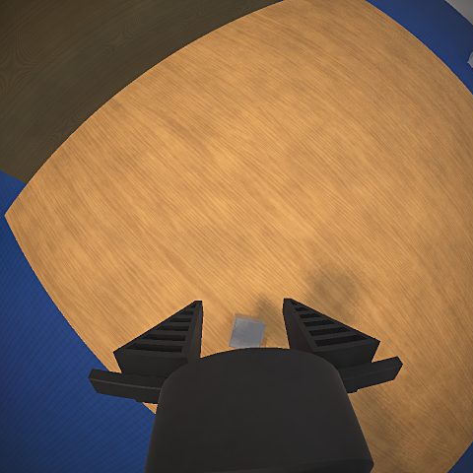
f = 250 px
jaw tip to the block at pixel (246, 331) distance (centimetres) = 11.0
jaw tip to point (448, 236) distance (centimetres) = 34.9
jaw tip to point (235, 50) distance (centimetres) = 36.4
jaw tip to point (430, 121) distance (centimetres) = 44.0
